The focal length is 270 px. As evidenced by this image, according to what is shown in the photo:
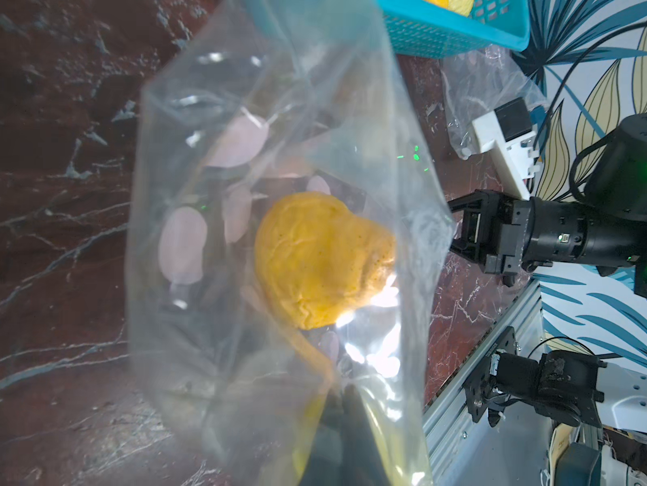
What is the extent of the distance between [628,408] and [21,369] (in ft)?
1.87

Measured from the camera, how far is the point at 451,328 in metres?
0.40

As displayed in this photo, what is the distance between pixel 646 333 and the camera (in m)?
0.53

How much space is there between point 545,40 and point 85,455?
87.8cm

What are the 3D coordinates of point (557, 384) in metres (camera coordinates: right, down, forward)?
(0.335, 0.189, 0.365)

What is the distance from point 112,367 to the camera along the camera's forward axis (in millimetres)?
171

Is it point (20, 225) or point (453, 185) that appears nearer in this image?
point (20, 225)

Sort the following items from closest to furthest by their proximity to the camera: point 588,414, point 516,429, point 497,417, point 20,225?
point 20,225, point 588,414, point 497,417, point 516,429

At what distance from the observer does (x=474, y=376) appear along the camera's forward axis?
1.397 ft

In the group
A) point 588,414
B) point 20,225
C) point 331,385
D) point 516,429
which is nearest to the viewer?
point 20,225

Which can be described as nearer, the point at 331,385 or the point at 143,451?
the point at 143,451

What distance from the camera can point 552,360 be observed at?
391 millimetres

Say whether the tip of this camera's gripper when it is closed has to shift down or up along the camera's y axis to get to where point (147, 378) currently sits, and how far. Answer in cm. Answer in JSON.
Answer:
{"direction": "down", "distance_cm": 3.0}

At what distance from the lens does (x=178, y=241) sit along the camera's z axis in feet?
0.62

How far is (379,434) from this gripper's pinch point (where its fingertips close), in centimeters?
22.8

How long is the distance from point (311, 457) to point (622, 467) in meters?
1.62

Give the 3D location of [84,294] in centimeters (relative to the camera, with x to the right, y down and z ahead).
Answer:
(-13.4, 2.7, 16.4)

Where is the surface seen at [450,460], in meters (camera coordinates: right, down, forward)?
(0.189, 0.301, 0.390)

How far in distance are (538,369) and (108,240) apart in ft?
1.85

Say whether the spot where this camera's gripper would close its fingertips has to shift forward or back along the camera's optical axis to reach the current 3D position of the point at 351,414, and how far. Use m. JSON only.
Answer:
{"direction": "back", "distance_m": 0.019}

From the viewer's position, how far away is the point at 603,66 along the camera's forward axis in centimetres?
48.0

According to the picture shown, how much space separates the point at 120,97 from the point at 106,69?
0.01 metres

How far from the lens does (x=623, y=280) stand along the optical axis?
530 mm

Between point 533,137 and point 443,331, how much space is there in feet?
0.86

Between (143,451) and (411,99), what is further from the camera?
(411,99)

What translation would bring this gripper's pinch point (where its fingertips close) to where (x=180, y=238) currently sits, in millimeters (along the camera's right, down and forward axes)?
(-102, -53, 93)

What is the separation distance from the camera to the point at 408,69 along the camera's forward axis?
34.1 centimetres
